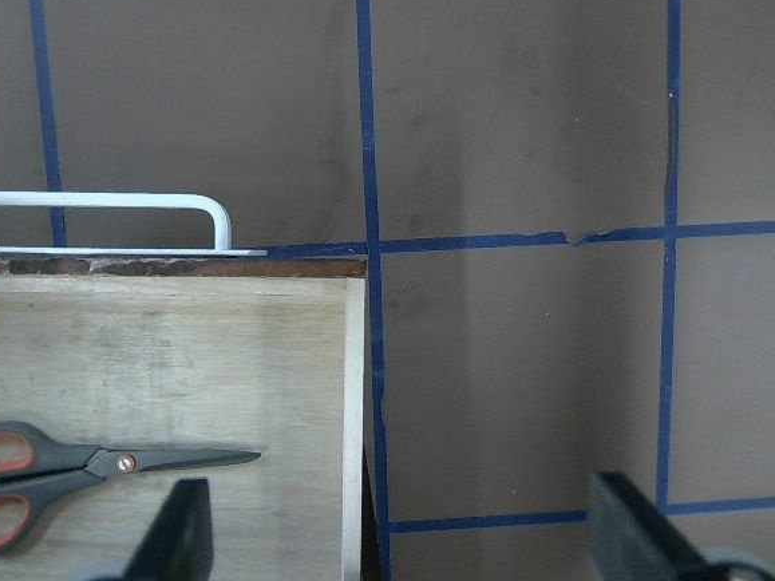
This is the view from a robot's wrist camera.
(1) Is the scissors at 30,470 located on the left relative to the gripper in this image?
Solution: Yes.
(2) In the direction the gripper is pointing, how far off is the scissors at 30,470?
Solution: 20.5 centimeters.
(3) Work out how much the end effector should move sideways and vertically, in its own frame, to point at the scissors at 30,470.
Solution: 20.4 centimeters left, 8.7 centimeters down.
